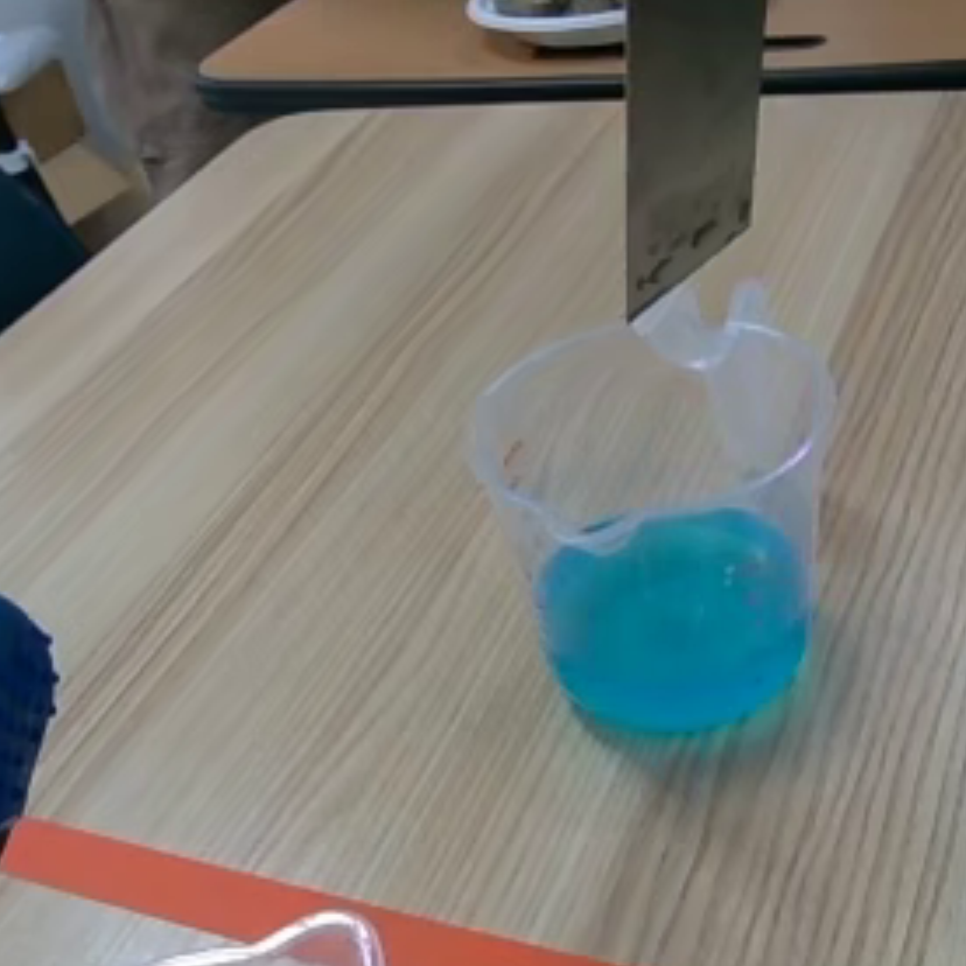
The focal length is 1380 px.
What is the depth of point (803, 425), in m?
0.358
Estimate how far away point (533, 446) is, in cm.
38.3
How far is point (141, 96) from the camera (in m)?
1.206
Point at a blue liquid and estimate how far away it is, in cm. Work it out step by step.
Location: (673, 631)
Endpoints: (546, 650), (807, 598)
Span in the image = sqrt((807 - 546)**2 + (650 - 598)**2) = 266 px
Actual span ~ 7.0 cm
Depth = focal length * actual span / span in the image = 1380 * 7.0 / 266 = 36.3 cm
